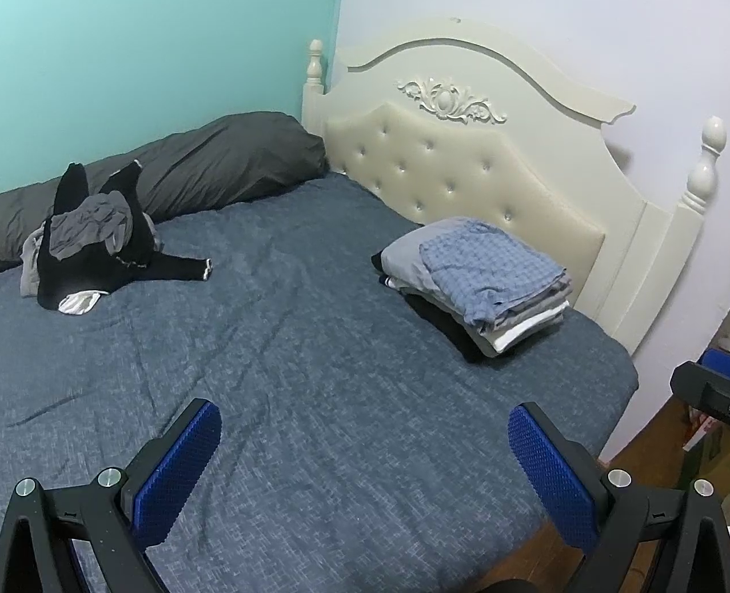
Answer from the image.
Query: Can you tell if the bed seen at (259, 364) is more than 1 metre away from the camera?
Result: no
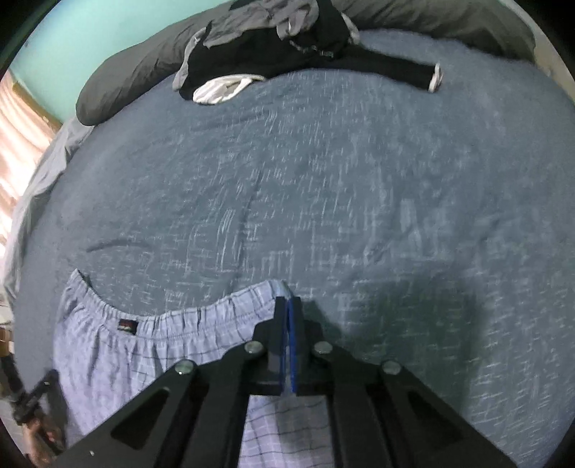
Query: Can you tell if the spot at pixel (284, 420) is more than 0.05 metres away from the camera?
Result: yes
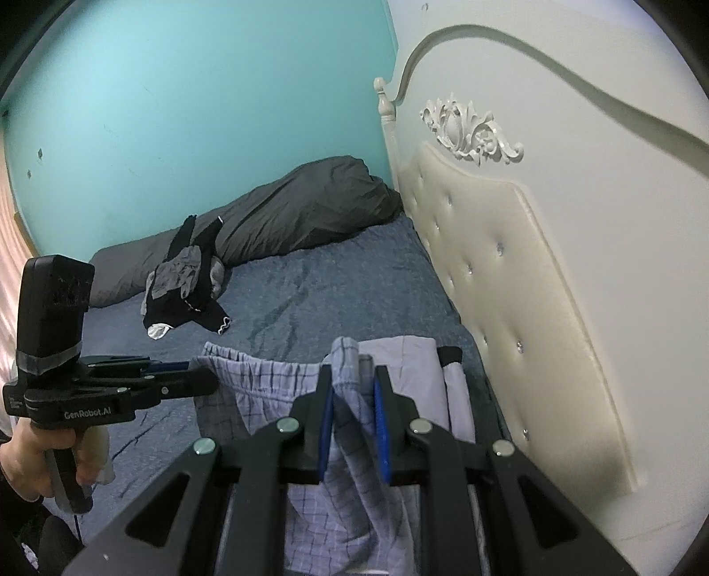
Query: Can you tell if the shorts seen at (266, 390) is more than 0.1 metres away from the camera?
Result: yes
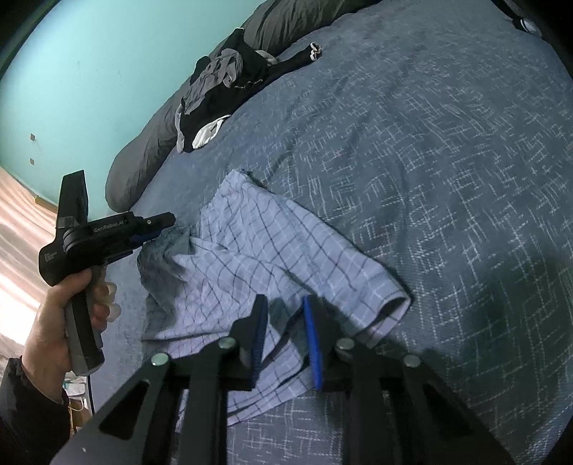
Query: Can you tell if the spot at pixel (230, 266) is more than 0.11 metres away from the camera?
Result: yes
